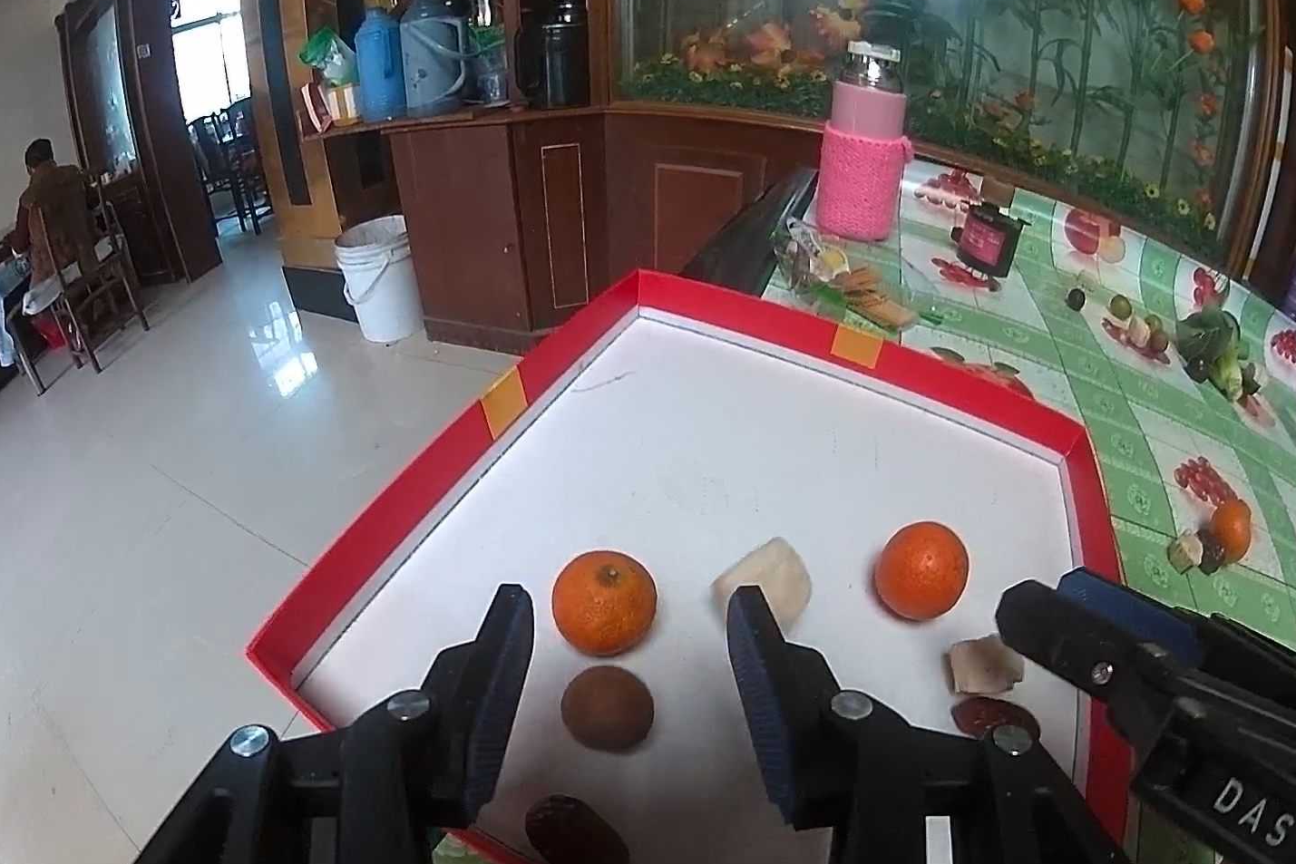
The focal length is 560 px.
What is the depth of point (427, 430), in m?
1.394
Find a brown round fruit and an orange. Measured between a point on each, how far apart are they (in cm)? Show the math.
Brown round fruit: pixel (608, 710), depth ≈ 13.0 cm
Orange: pixel (602, 599), depth ≈ 14.8 cm
Offset across the image ≈ 2.5 cm
Depth offset = 14.8 - 13.0 = 1.8 cm
Total distance = sqrt(offset across the image^2 + depth offset^2) = sqrt(2.5^2 + 1.8^2) = 3.1 cm
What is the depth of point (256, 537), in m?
1.109
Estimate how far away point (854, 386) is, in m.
0.267
